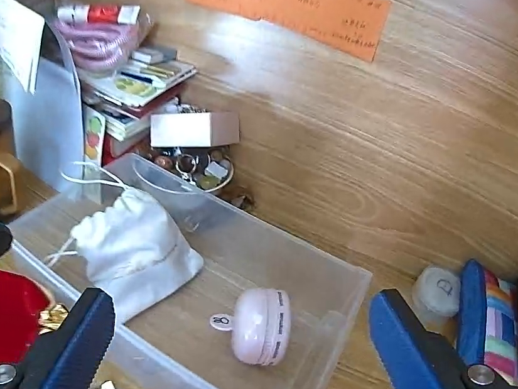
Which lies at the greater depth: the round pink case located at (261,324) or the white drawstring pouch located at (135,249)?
the white drawstring pouch
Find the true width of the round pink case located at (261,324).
0.044 meters
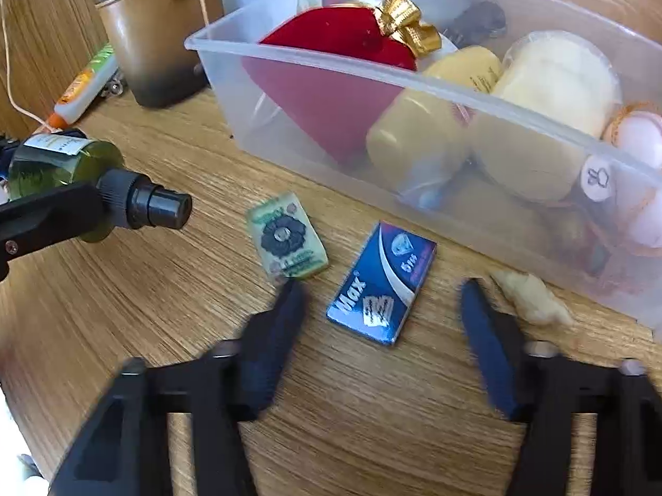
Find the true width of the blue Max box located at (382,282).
0.027 meters
